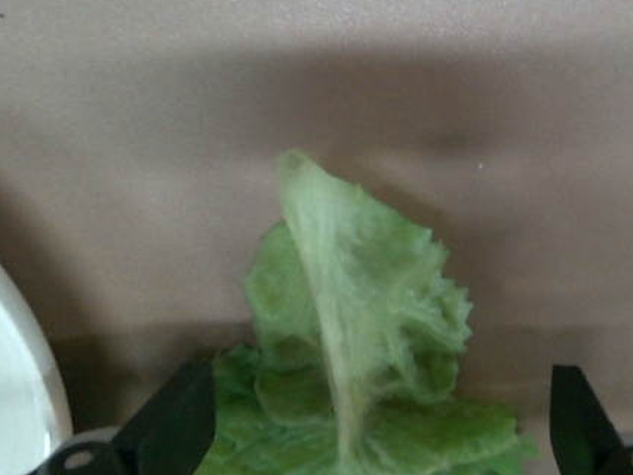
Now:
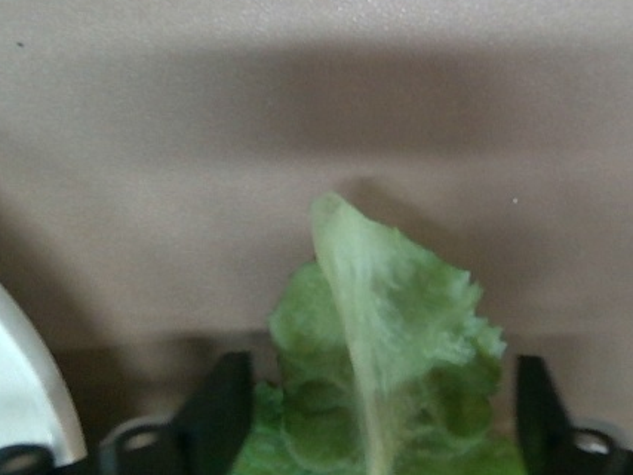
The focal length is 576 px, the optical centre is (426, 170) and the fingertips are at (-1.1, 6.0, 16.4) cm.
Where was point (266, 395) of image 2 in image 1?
[243, 357]
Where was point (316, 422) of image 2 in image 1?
[290, 380]
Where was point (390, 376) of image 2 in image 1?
[356, 330]
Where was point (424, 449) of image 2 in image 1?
[393, 404]
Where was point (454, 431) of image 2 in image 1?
[422, 388]
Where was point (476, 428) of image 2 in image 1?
[443, 385]
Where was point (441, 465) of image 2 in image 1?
[409, 421]
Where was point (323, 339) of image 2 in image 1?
[294, 297]
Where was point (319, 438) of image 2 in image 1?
[293, 396]
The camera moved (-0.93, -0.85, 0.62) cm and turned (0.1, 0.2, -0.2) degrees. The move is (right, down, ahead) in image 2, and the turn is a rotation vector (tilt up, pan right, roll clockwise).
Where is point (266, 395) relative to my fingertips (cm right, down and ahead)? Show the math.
Match in image 1: (243, 357)
Lens distortion: small
Corrected for the turn = (243, 357) rotated by (-0.1, -0.2, 0.2) degrees = (240, 358)
Shift in y = 358 - 395 = -37 px
Pixels from centre = 358 - 170 = 188 px
Depth = (focal length * move down - pixels from centre * move ahead) / shift = (576 * (-0.85) - 188 * 0.62) / (-37) = (-489.6 - 116.56) / (-37) = -606.16 / (-37) = 16.4 cm
Right of the camera = (x - centre x) * depth / focal length = (266 - 426) * 16.4 / 576 = -4.6 cm
Down from the camera = (y - centre y) * depth / focal length = (395 - 170) * 16.4 / 576 = 6.4 cm
Offset = (right, down, depth) - fingertips = (-4.6, 6.4, 16.4) - (-1.1, 6.0, 16.4) = (-3.5, 0.4, 0.0) cm
Would the fingertips close on that exact spot? maybe
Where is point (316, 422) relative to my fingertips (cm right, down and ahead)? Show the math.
Match in image 1: (290, 380)
Lens distortion: small
Corrected for the turn = (290, 380) rotated by (-0.1, -0.2, 0.2) degrees = (287, 381)
Shift in y = 381 - 422 = -41 px
Pixels from centre = 381 - 170 = 211 px
Depth = (focal length * move down - pixels from centre * move ahead) / shift = (576 * (-0.85) - 211 * 0.62) / (-41) = (-489.6 - 130.82) / (-41) = -620.42 / (-41) = 15.1 cm
Right of the camera = (x - centre x) * depth / focal length = (316 - 426) * 15.1 / 576 = -2.9 cm
Down from the camera = (y - centre y) * depth / focal length = (422 - 170) * 15.1 / 576 = 6.6 cm
Offset = (right, down, depth) - fingertips = (-2.9, 6.6, 15.1) - (-1.1, 6.0, 16.4) = (-1.8, 0.6, -1.3) cm
Would the fingertips close on that exact spot? yes
